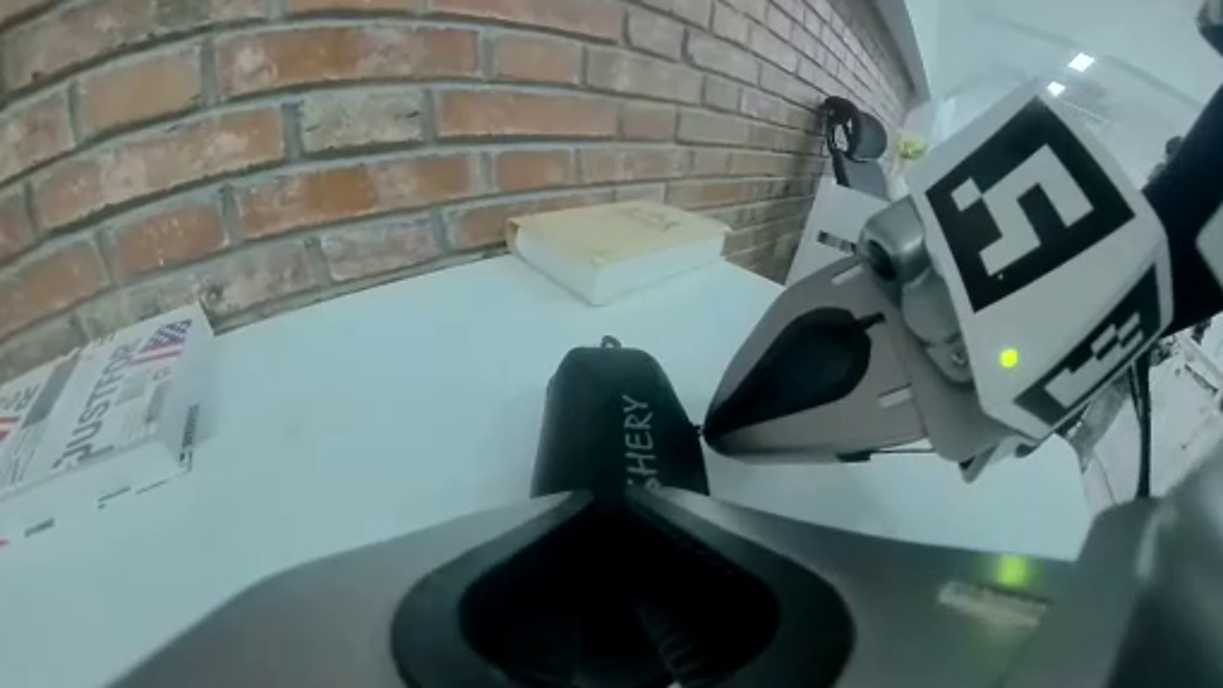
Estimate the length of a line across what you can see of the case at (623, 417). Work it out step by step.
True size ≈ 6.2 cm
Edge pixels: (543, 417), (687, 417)
Size in the image = 687 - 543 = 144 px
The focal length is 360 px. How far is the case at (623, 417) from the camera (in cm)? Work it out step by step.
Distance from the camera = focal length * true size / size in the image = 360 * 6.2 / 144 = 15.5 cm
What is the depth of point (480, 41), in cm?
28.9
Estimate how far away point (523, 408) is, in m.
0.221
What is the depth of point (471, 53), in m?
0.290
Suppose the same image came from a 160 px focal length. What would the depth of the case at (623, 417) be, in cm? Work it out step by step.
Distance from the camera = focal length * true size / size in the image = 160 * 6.2 / 144 = 6.9 cm
